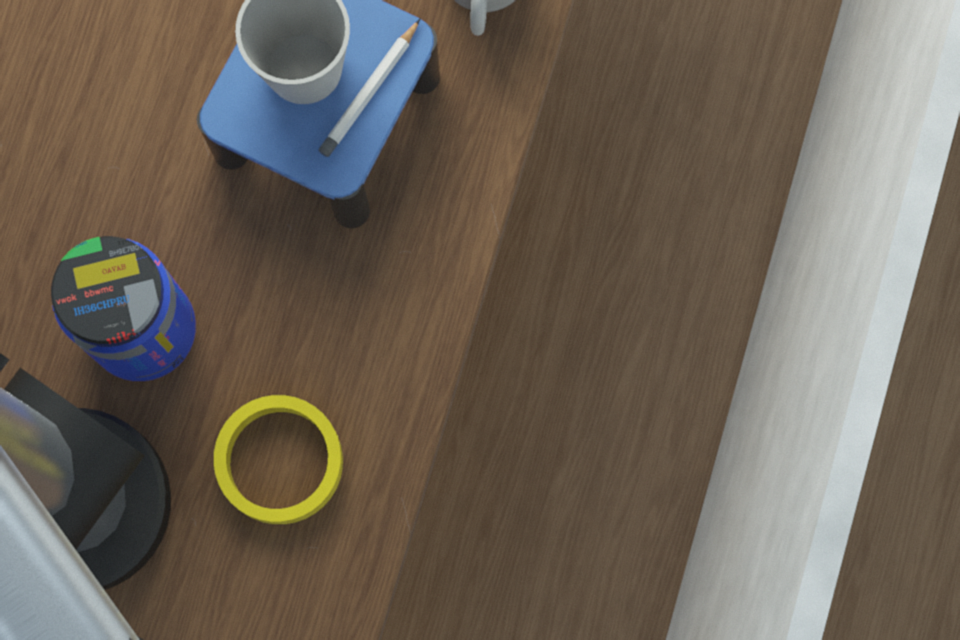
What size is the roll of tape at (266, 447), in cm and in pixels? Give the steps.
True span ≈ 9.6 cm
Endpoints: (233, 413), (323, 504)
Span in pixels = sqrt((323 - 233)^2 + (504 - 413)^2) = 128 px
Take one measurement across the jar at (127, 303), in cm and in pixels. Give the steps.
True span ≈ 8.0 cm
Endpoints: (83, 348), (164, 267)
Span in pixels = sqrt((164 - 83)^2 + (348 - 267)^2) = 115 px
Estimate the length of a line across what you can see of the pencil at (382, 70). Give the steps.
True span ≈ 12.6 cm
Endpoints: (322, 154), (420, 18)
Span in pixels = sqrt((420 - 322)^2 + (154 - 18)^2) = 168 px
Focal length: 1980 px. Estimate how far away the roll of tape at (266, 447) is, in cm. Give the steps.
Depth = focal length * true span / span in pixels = 1980 * 9.6 / 128 = 148.5 cm
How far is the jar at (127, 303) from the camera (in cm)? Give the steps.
Depth = focal length * true span / span in pixels = 1980 * 8.0 / 115 = 137.7 cm
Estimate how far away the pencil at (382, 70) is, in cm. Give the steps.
Depth = focal length * true span / span in pixels = 1980 * 12.6 / 168 = 148.5 cm
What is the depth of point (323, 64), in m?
1.451
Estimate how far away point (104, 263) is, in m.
1.370
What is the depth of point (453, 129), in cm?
153.8
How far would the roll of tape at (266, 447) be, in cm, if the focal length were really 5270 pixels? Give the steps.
Depth = focal length * true span / span in pixels = 5270 * 9.6 / 128 = 395.2 cm
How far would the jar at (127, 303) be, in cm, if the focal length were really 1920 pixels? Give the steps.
Depth = focal length * true span / span in pixels = 1920 * 8.0 / 115 = 133.6 cm
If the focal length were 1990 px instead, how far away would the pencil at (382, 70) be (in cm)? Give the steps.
Depth = focal length * true span / span in pixels = 1990 * 12.6 / 168 = 149.2 cm
